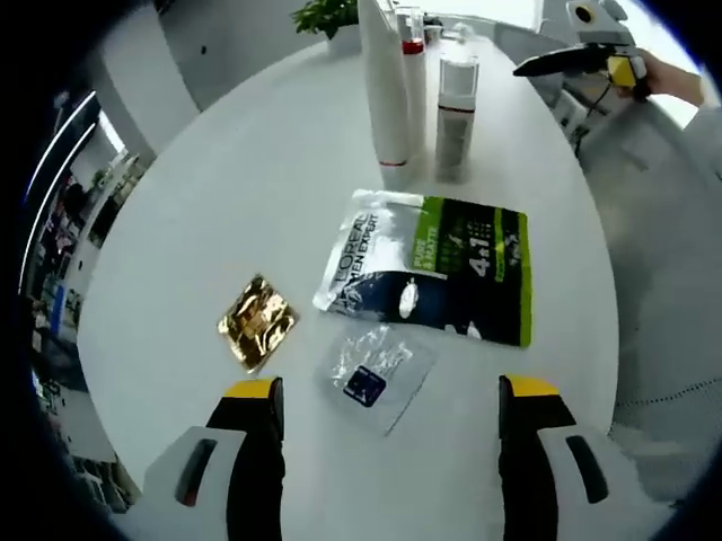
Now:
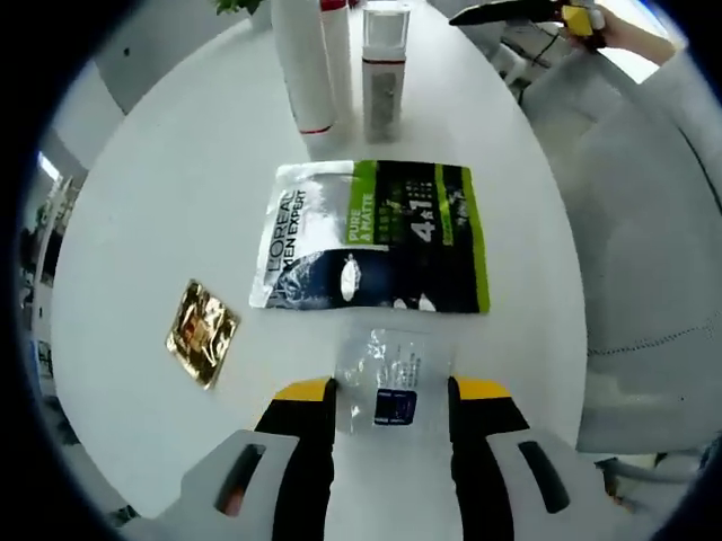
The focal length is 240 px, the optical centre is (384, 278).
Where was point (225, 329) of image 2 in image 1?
[282, 324]
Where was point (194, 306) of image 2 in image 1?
[255, 297]
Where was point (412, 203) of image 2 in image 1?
[472, 240]
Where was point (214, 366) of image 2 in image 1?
[263, 355]
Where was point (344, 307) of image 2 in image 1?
[400, 322]
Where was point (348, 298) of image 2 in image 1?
[404, 315]
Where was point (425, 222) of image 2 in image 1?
[482, 259]
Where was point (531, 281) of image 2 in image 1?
[571, 324]
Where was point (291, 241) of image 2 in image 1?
[360, 258]
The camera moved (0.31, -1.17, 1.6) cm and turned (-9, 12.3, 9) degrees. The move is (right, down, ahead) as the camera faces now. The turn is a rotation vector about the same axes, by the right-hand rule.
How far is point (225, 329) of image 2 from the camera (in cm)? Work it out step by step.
Same point in image 1: (282, 324)
Lens distortion: too large to triangulate
Depth by eye ≈ 13.8 cm
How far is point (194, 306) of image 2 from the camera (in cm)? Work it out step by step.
Same point in image 1: (255, 297)
Lens distortion: too large to triangulate
Depth by eye ≈ 14.0 cm
